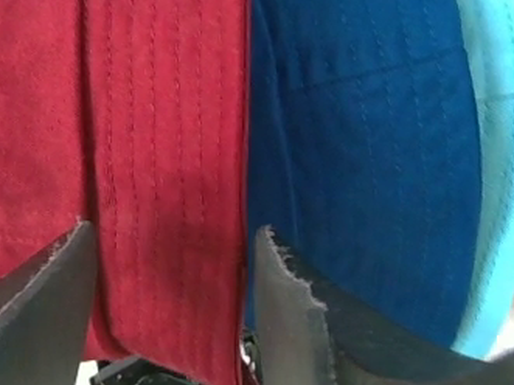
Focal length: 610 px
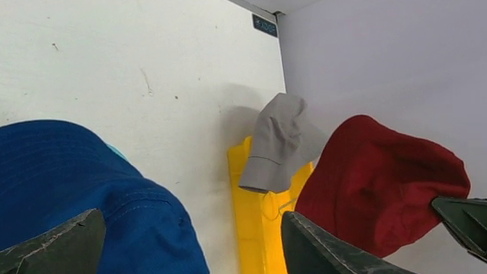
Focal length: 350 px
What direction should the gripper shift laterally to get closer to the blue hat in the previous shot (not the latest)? Right
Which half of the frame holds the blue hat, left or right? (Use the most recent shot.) Left
